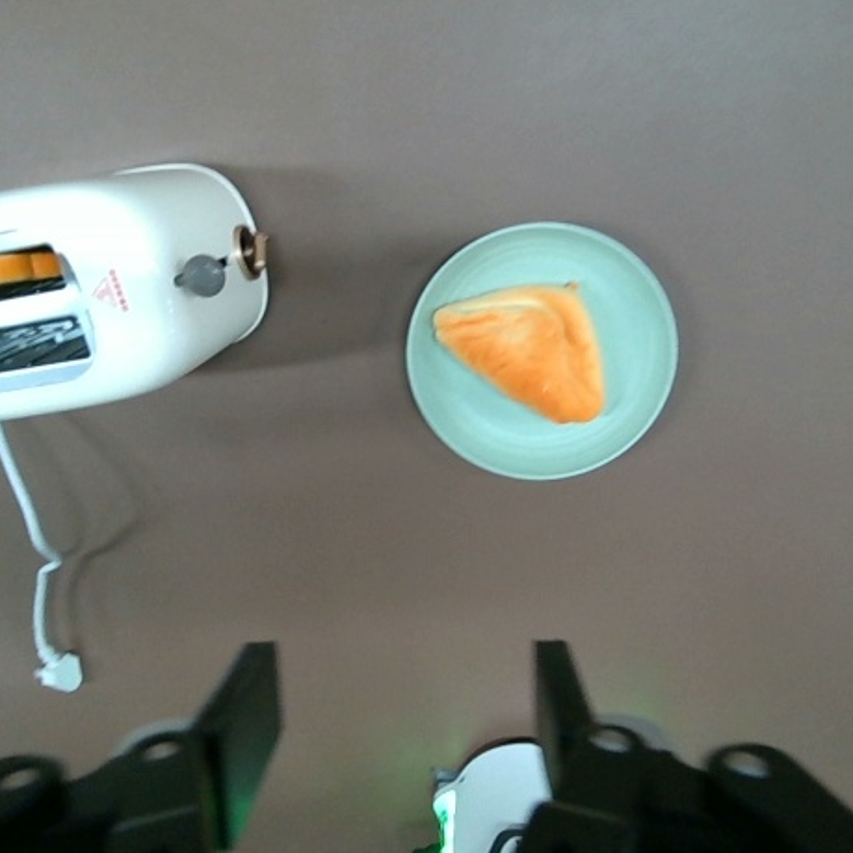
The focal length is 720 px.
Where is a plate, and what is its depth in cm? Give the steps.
Position in the image: (487, 426)
Edge pixels: (407, 351), (677, 351)
Size in pixels = 677 - 407 = 270 px
Actual size ≈ 20.2 cm
Distance from the camera = focal length × actual size / size in pixels = 720 × 20.2 / 270 = 53.9 cm
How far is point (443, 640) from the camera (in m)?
0.660
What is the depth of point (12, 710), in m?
0.740
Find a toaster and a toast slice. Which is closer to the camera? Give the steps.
Toaster: at (147, 257), depth ≈ 39.7 cm
Toast slice: at (524, 337), depth ≈ 51.3 cm
Depths: 39.7 < 51.3
Closer: toaster
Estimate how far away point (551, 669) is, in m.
0.132
